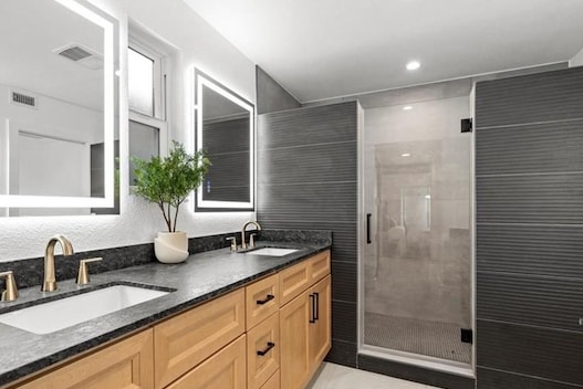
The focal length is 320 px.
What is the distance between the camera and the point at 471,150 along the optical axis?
7.32ft

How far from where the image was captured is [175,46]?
1.91m

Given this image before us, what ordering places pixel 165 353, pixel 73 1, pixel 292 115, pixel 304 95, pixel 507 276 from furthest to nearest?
pixel 304 95 > pixel 292 115 > pixel 507 276 > pixel 73 1 > pixel 165 353

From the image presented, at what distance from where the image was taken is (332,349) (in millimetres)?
2413

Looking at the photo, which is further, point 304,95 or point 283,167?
point 304,95

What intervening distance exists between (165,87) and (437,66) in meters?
2.34

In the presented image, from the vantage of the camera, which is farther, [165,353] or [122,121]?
[122,121]

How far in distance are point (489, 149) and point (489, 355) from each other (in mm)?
1284

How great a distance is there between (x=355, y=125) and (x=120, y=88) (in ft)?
5.20

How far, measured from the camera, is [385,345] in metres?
2.48

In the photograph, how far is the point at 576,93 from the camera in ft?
6.27

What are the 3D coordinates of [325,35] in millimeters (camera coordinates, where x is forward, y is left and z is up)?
(2434, -245, 1159)

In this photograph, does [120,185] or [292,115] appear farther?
[292,115]

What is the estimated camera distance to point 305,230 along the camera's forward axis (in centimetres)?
254

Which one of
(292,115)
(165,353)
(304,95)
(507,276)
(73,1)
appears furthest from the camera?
(304,95)

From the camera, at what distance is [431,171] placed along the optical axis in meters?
2.99

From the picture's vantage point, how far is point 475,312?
210 cm

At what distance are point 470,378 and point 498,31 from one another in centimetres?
239

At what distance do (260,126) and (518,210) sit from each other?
6.29ft

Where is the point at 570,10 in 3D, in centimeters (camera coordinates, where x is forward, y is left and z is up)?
(220, -176, 116)

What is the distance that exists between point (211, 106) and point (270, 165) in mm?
702

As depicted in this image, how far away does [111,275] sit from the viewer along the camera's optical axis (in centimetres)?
130

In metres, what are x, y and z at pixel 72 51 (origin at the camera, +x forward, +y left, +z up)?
(1.35, 0.93, 0.61)
